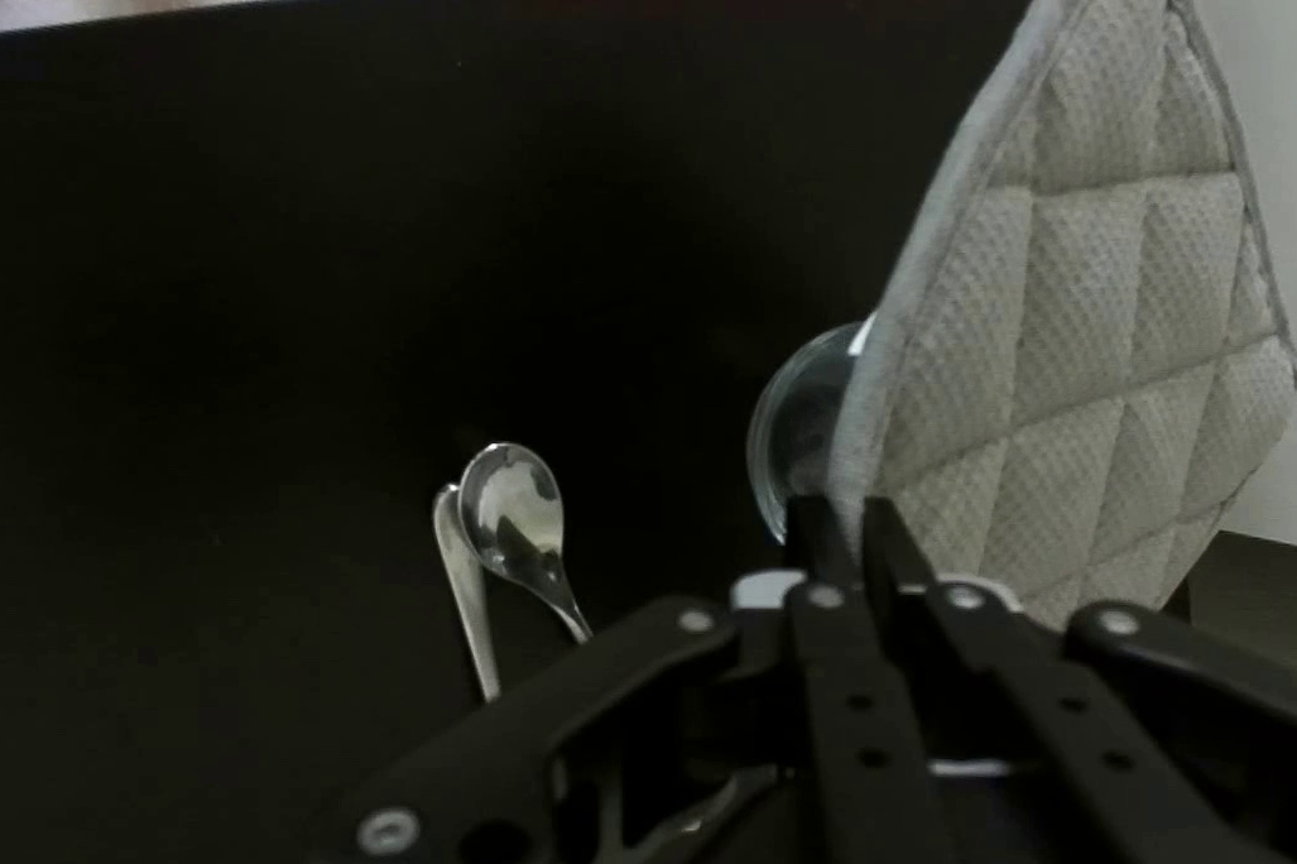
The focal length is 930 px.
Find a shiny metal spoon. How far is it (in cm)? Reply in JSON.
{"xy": [513, 500], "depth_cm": 28.1}
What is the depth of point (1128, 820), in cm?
7.8
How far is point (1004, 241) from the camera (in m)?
0.186
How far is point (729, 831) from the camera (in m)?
0.088
